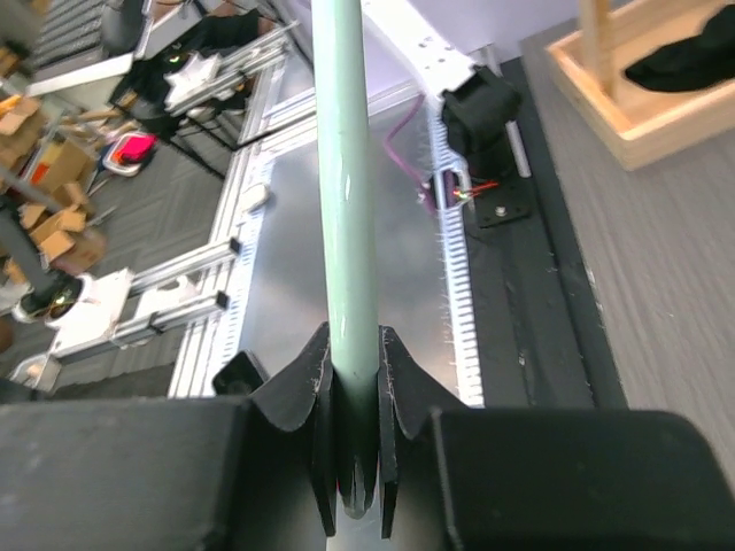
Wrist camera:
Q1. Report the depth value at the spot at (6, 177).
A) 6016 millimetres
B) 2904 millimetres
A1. B)

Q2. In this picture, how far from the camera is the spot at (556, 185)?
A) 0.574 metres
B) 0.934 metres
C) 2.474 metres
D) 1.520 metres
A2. A)

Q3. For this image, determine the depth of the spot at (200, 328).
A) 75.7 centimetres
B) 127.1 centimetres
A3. A)

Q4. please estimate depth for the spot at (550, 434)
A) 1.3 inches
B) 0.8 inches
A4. A)

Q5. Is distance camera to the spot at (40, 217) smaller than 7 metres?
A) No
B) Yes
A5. B)

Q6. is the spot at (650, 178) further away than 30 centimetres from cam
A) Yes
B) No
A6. A)

